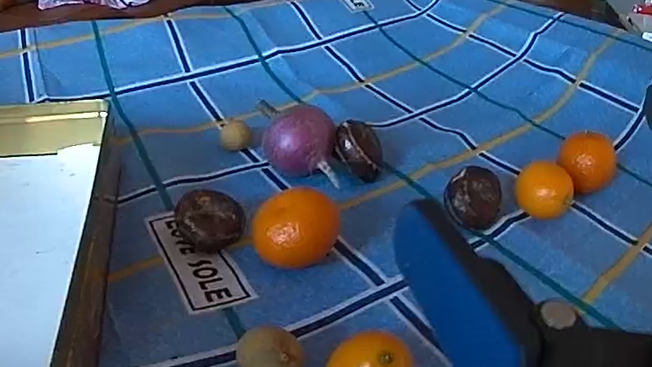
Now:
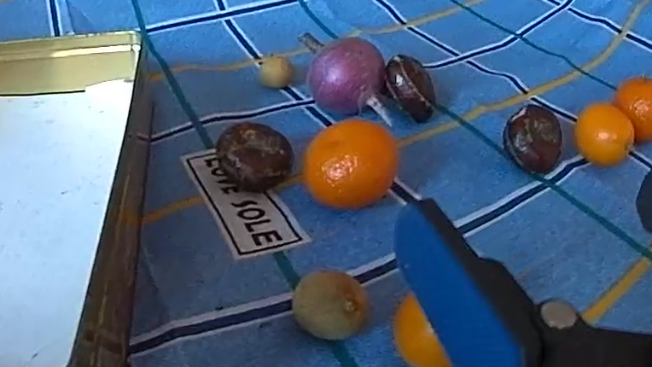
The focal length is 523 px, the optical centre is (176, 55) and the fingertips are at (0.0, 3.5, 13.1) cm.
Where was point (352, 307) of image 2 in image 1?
[286, 358]
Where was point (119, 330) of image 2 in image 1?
out of view
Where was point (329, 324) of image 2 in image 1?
out of view
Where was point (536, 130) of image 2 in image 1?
[474, 190]
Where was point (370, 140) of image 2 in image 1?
[312, 207]
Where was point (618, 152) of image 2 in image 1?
[557, 206]
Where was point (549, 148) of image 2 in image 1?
[487, 207]
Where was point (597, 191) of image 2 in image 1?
[535, 245]
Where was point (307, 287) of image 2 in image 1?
[248, 341]
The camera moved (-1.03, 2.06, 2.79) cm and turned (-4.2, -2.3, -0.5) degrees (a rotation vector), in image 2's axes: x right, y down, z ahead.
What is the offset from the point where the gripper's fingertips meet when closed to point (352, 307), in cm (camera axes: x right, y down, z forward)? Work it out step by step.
Match in image 1: (286, 358)
Lens distortion: too large to triangulate
Estimated depth ≈ 16.0 cm
Right of the camera ≈ 6.2 cm
Down from the camera ≈ 8.8 cm
From the fingertips = (right, down, depth) - fingertips = (6.2, 8.8, 16.0) - (0.0, 3.5, 13.1) = (6.2, 5.3, 2.9) cm
Would closing now pinch that exact spot? no
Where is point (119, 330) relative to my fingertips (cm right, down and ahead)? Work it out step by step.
Match in image 1: out of view, so can't triangulate
Estimated depth ≈ 16.4 cm
Right of the camera ≈ -2.0 cm
Down from the camera ≈ 9.6 cm
From the fingertips = (right, down, depth) - fingertips = (-2.0, 9.6, 16.4) - (0.0, 3.5, 13.1) = (-2.0, 6.1, 3.3) cm
Would closing now pinch that exact spot? no
